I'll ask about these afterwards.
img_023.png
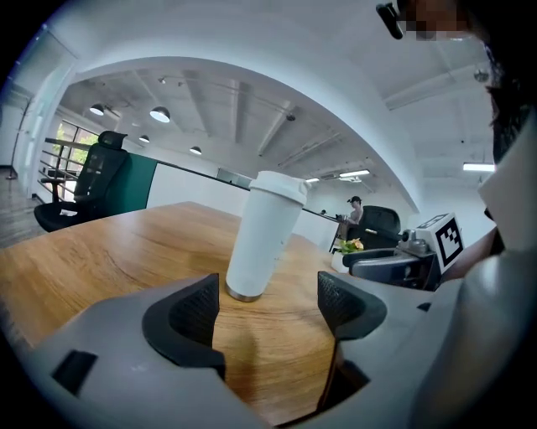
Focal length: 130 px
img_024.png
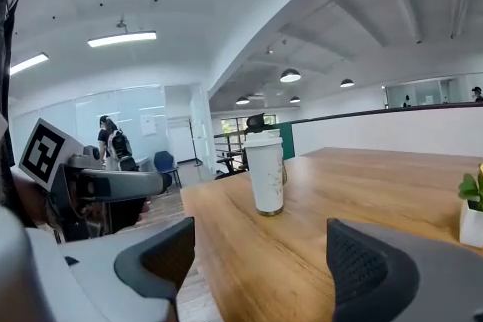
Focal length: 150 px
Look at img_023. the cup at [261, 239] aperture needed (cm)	7.5
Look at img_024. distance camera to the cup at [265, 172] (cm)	33.2
